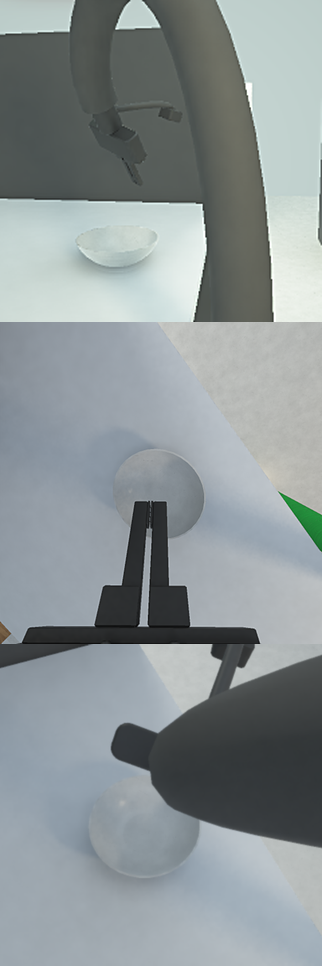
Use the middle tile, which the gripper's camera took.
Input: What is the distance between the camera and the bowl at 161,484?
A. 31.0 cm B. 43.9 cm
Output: A
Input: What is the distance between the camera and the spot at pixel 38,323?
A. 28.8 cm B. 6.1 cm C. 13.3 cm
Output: A
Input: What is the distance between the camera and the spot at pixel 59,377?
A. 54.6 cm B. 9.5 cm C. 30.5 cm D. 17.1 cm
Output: C
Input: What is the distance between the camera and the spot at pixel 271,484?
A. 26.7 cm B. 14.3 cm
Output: A
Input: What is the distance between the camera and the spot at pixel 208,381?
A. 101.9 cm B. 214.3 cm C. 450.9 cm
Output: A
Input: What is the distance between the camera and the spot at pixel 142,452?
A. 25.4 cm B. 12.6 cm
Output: A
